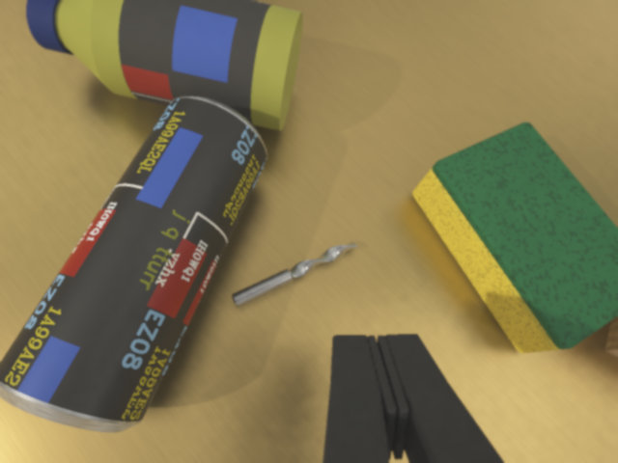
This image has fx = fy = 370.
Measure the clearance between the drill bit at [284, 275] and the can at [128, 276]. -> ~1.5 cm
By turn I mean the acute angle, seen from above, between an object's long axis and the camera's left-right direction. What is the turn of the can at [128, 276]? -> ~70 degrees
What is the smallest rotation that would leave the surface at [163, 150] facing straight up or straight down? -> ~15 degrees
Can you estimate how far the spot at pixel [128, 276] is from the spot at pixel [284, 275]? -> ~7.4 cm
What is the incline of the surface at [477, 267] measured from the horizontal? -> ~90 degrees
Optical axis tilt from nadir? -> ~23 degrees
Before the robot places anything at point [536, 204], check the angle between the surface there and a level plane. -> ~0 degrees
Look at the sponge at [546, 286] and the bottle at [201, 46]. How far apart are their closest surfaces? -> ~8.2 cm
